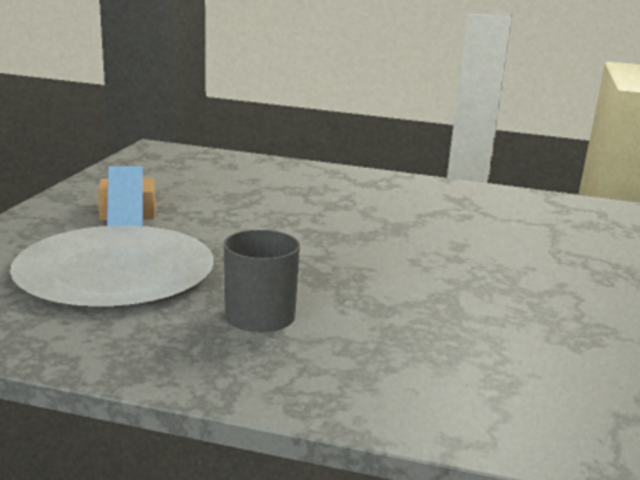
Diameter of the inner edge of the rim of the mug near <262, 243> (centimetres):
8.5
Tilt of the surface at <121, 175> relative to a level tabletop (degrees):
43
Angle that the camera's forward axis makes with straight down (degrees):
68
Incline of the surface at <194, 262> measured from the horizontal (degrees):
8
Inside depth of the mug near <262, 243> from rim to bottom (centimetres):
9.2
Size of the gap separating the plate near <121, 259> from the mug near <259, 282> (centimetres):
5.6
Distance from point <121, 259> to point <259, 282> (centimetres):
28.1
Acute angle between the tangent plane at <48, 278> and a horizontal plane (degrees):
14
